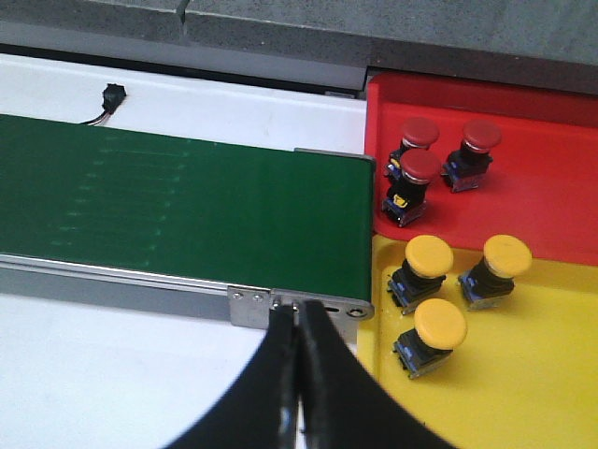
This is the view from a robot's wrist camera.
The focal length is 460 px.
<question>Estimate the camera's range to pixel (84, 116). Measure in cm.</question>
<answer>55.5 cm</answer>
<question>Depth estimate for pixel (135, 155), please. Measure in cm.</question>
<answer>42.5 cm</answer>
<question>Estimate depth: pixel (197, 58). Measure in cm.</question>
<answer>59.2 cm</answer>
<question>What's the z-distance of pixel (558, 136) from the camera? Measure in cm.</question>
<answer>57.2 cm</answer>
